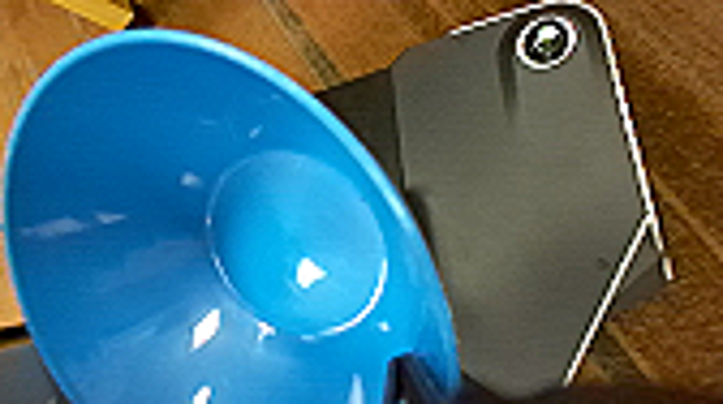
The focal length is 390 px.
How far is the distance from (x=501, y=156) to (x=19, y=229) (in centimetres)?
40.2

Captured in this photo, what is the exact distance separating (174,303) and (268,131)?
0.306 feet

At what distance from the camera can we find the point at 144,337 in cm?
16.8

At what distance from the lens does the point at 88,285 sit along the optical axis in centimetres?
15.9

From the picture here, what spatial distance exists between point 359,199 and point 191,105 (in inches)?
2.74

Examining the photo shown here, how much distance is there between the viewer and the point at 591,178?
1.240 feet

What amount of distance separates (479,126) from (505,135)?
0.104ft

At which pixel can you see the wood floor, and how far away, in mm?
(690,131), 578 mm

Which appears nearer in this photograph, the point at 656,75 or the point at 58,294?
the point at 58,294

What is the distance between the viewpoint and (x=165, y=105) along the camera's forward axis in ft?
0.456

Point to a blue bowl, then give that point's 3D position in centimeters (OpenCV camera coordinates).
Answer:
(225, 225), at (-6.2, 1.1, 17.9)

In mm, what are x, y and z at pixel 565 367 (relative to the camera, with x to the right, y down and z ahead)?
(191, 155, 362)

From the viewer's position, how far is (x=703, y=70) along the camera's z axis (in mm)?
573

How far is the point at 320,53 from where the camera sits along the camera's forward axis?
882mm

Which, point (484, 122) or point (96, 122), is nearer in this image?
point (96, 122)

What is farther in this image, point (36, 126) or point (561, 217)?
point (561, 217)

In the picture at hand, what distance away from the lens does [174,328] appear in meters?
0.173

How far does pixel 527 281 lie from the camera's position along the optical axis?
389 mm

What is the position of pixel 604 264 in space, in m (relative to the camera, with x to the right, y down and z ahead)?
(0.225, 0.058, 0.358)
